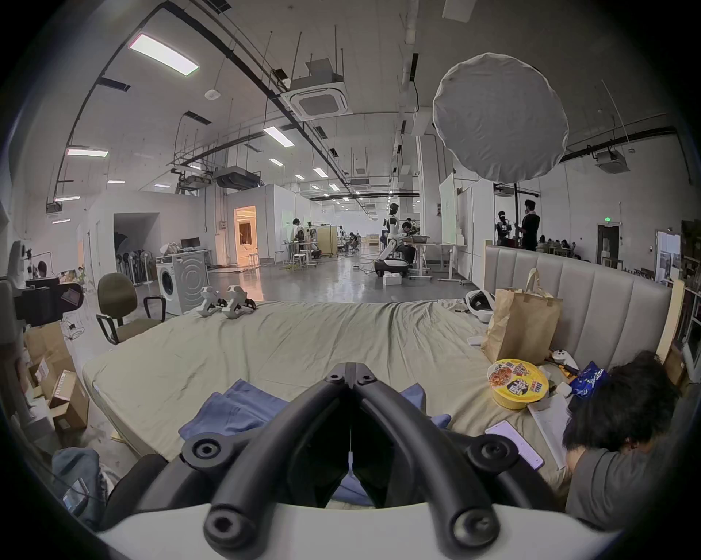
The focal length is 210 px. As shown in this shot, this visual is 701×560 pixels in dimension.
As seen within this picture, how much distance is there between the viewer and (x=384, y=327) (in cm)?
91.5

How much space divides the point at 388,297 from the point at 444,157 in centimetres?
516.1

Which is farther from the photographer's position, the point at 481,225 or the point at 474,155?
the point at 481,225

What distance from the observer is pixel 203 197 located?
629.1 cm

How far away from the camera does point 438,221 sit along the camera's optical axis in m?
5.556

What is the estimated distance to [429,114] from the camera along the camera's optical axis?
3253mm

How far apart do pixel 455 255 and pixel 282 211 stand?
6.046 m

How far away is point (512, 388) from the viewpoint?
1.210ft

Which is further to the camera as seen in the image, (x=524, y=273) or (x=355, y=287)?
(x=355, y=287)

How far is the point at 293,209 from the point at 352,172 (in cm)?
273.2

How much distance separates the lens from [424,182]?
5510mm

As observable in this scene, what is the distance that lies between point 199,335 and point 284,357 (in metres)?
0.507

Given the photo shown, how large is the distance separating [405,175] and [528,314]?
750.9 cm

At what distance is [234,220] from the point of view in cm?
705.4

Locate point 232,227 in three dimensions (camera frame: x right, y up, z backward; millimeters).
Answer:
(-4595, 2069, -7093)

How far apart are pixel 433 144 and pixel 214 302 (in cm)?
686.9

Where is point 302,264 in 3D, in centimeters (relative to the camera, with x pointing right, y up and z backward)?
(-144.7, 47.7, -609.4)

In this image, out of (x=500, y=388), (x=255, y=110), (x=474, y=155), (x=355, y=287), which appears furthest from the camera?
(x=255, y=110)

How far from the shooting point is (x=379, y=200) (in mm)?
7157

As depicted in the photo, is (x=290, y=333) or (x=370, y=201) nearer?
(x=290, y=333)

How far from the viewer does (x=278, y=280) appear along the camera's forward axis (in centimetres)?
468.7

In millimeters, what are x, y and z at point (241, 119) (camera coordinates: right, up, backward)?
(-3470, 5139, -4725)

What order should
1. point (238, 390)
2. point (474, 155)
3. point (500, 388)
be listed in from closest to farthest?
point (500, 388) → point (238, 390) → point (474, 155)
